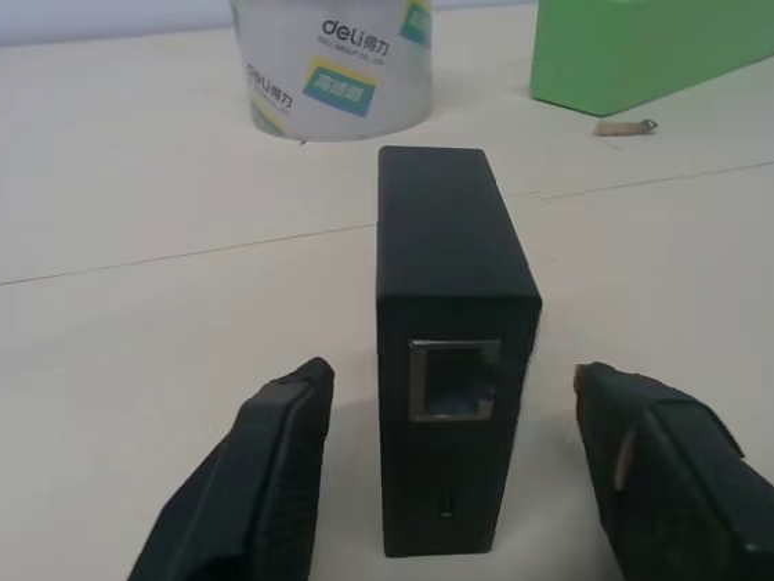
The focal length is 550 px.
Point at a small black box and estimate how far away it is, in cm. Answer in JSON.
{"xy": [458, 296], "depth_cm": 7.1}
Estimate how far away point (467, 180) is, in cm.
10.4
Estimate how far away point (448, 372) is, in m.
0.08
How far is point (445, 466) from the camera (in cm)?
8.2
